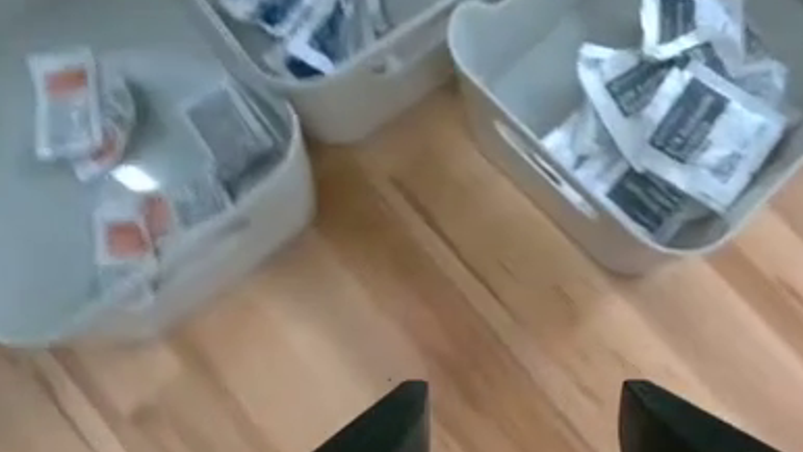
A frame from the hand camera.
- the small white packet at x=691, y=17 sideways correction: right 98 mm
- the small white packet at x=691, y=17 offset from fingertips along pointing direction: 262 mm
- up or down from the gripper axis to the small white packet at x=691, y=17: up
